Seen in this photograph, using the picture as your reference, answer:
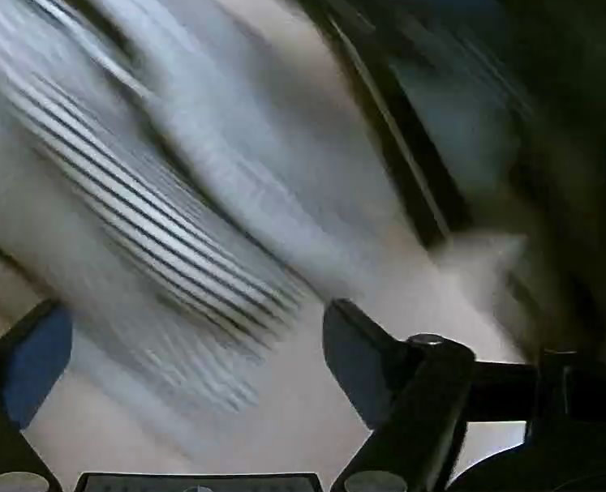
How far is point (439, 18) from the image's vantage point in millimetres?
374

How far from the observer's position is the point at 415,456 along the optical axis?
0.075 m

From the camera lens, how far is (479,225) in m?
0.383

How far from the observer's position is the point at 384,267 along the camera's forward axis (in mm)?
335

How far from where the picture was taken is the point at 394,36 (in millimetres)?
389

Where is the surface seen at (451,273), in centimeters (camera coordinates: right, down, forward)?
(9.5, 1.9, 38.8)

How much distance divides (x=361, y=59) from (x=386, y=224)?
11.9 cm

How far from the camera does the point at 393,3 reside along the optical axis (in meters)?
0.387

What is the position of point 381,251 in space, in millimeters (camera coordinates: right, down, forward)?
(43, 3, 338)

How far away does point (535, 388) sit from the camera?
0.095 metres

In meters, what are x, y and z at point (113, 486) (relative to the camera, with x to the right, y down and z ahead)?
(-0.020, 0.028, 0.064)

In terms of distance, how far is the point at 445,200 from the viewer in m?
0.381

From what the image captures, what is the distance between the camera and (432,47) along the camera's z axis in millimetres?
378
